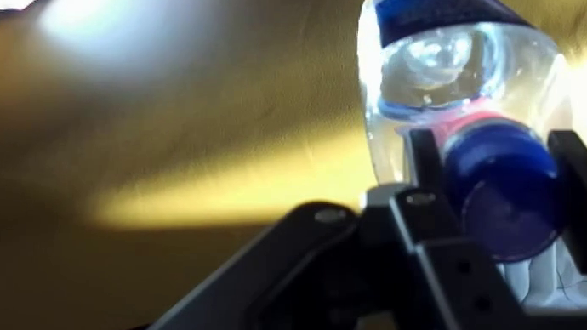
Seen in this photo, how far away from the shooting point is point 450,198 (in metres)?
0.146

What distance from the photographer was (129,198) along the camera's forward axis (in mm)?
501

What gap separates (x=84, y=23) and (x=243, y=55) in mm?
186

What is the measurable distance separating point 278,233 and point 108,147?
1.375ft

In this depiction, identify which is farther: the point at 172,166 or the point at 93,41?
the point at 93,41

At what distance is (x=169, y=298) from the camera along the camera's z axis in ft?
1.814

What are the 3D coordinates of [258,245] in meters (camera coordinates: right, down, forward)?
(-0.006, 0.014, 0.114)

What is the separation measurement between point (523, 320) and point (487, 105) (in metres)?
0.096

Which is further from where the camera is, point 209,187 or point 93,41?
point 93,41

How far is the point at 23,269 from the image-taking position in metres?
0.541

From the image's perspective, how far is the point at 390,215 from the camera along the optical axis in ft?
0.419

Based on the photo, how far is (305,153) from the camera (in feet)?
1.515

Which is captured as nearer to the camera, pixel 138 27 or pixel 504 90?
pixel 504 90

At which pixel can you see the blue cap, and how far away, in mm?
(504,189), 142 mm

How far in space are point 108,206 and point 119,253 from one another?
44 millimetres

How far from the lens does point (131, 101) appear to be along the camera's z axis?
51.9cm

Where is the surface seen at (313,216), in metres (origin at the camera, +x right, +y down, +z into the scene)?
(0.004, 0.010, 0.120)

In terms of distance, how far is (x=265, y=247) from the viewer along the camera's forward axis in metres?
0.113
